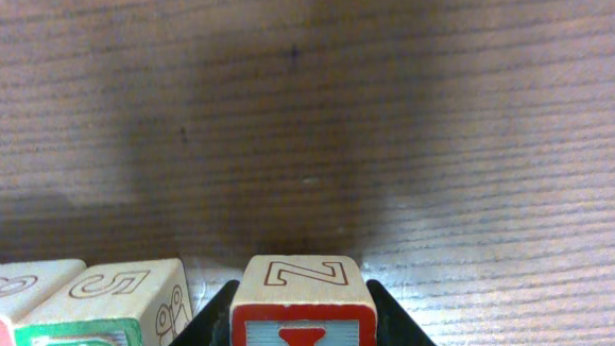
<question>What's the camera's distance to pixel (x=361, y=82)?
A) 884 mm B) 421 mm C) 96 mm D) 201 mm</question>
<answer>C</answer>
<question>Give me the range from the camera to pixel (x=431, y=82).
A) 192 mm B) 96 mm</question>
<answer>B</answer>
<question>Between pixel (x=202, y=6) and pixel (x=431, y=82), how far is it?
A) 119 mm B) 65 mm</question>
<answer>B</answer>
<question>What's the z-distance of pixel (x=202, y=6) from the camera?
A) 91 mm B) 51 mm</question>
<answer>A</answer>
